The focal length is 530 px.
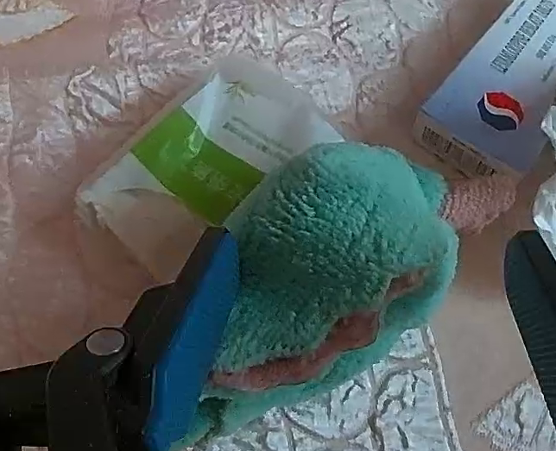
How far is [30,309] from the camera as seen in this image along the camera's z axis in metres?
0.163

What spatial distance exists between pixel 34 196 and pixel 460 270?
5.97 inches

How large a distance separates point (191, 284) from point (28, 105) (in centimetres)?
13.6

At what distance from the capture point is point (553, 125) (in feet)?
0.455

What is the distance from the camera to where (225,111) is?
174 mm

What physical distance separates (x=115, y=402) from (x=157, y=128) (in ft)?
0.358

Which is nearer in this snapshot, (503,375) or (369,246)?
(369,246)

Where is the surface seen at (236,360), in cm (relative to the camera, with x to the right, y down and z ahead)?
(-1.0, 3.1, 12.1)

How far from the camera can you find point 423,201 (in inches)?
4.98

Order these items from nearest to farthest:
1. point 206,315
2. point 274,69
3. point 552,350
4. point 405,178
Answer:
point 552,350
point 206,315
point 405,178
point 274,69

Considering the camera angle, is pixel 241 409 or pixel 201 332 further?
pixel 241 409

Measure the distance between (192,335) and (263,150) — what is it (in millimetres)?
86

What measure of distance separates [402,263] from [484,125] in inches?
3.34

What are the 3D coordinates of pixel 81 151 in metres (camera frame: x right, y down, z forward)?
(-0.073, -0.024, 0.187)

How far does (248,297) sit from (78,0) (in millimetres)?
176

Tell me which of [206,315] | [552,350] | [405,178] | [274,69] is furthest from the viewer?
[274,69]

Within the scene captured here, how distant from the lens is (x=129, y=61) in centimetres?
20.6

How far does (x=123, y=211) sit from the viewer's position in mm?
160

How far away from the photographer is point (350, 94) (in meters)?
0.202

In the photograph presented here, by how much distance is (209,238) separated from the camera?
4.67 inches

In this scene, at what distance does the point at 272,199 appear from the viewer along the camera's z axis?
0.418ft

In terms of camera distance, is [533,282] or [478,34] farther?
[478,34]

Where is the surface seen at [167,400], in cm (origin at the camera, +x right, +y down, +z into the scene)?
(-1.8, 2.8, 8.1)
